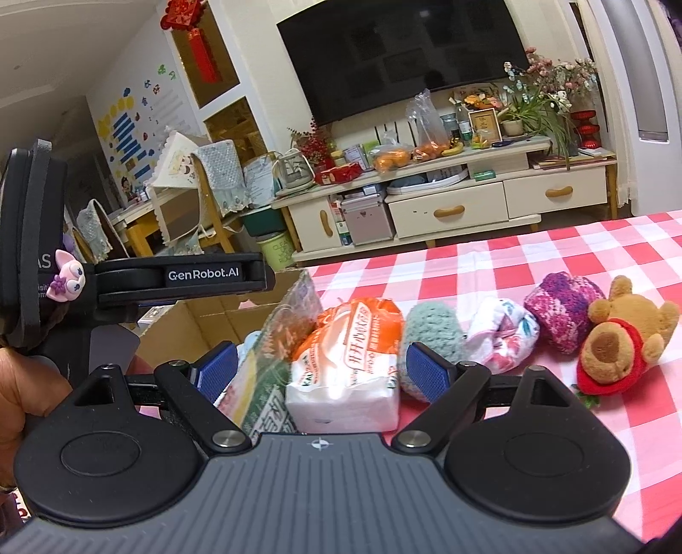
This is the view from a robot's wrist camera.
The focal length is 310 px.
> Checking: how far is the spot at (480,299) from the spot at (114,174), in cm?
325 cm
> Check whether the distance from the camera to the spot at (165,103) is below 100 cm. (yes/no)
No
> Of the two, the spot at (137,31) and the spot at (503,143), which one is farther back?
The spot at (137,31)
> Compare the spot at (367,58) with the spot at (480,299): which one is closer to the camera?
The spot at (480,299)
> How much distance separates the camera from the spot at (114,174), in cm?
251 cm
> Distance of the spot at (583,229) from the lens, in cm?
34 cm
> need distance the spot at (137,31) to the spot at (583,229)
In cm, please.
286 cm
